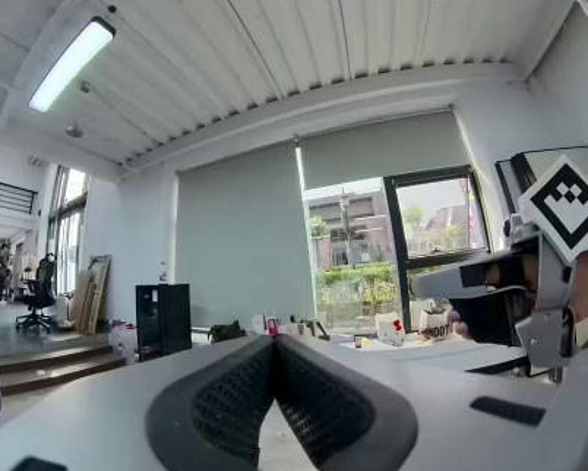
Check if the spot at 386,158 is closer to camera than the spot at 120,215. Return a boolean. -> True
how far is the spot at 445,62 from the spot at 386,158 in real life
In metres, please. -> 1.2 m
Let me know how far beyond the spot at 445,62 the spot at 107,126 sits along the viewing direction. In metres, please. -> 0.3 m
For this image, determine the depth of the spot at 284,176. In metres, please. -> 2.5 m
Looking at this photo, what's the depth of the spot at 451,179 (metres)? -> 2.0 m
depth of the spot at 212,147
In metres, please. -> 2.6 m
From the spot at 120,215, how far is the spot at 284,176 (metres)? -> 2.9 m
